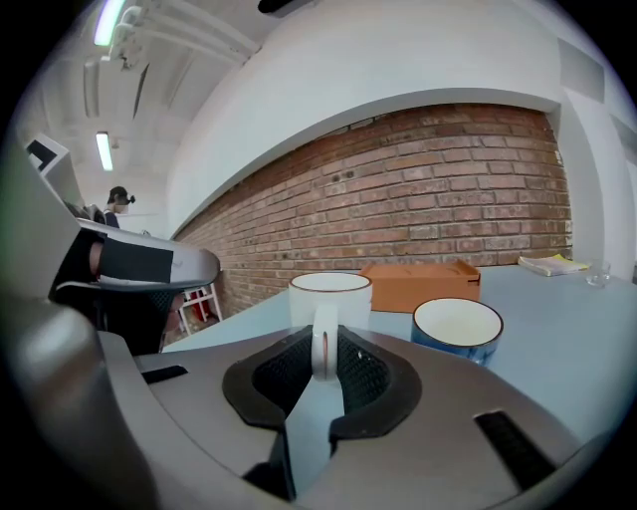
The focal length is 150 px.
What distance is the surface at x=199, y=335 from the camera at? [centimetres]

24.8 cm

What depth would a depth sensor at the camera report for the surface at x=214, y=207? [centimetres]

132.3 cm

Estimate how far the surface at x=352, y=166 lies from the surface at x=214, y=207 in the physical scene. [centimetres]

143.8 cm

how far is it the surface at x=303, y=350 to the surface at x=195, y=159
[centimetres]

224.4 cm

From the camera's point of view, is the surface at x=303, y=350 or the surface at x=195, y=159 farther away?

The surface at x=195, y=159

